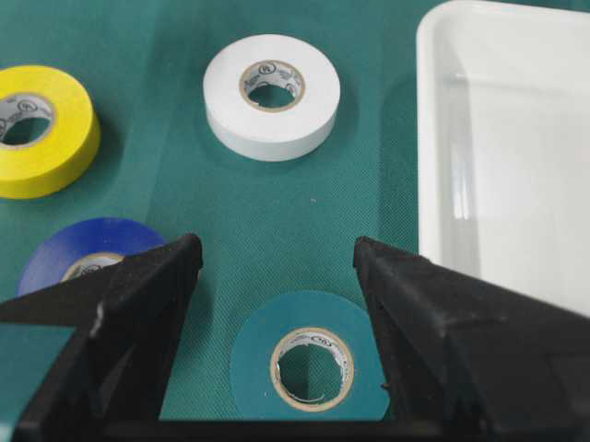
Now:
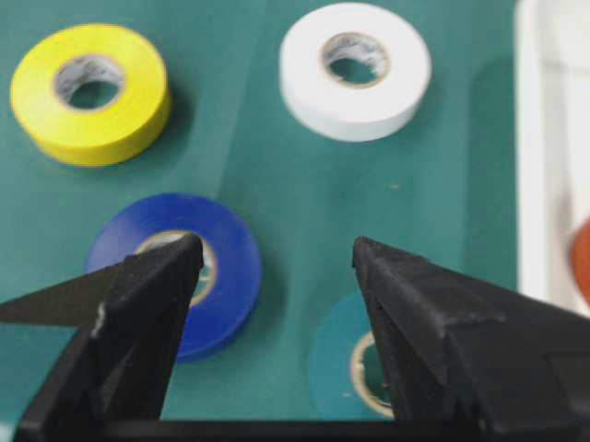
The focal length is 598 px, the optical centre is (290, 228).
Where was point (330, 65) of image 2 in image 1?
[251, 92]
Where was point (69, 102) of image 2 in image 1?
[3, 140]
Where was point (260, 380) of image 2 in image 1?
[188, 388]
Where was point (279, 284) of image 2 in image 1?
[206, 298]
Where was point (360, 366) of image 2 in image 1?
[277, 367]
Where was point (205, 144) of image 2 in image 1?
[133, 171]
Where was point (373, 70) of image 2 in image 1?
[291, 94]
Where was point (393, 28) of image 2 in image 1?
[305, 55]
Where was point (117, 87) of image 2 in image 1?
[48, 122]
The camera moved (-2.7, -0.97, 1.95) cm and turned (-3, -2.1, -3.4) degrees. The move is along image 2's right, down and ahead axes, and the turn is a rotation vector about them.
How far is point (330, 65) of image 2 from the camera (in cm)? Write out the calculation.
Match in image 1: (251, 92)
Lens distortion: small
With the camera's turn undone = (251, 92) rotated by (3, 2.1, 3.4) degrees = (282, 57)
Parallax in x = 282 - 330 = -48 px
Pixels from centre = 282 - 290 = -8 px
Depth = (focal length · move right - pixels from centre · move ahead) / parallax = (598 · (-2.7) - (-8) · 1.95) / (-48) = (-1614.6 - (-15.6)) / (-48) = -1599 / (-48) = 33.3 cm
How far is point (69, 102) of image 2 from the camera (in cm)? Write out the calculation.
Match in image 1: (3, 140)
Lens distortion: small
With the camera's turn undone = (3, 140) rotated by (3, 2.1, 3.4) degrees = (33, 93)
Parallax in x = 33 - 69 = -36 px
Pixels from centre = 33 - 290 = -257 px
Depth = (focal length · move right - pixels from centre · move ahead) / parallax = (598 · (-2.7) - (-257) · 1.95) / (-36) = (-1614.6 - (-501.15)) / (-36) = -1113.45 / (-36) = 30.9 cm
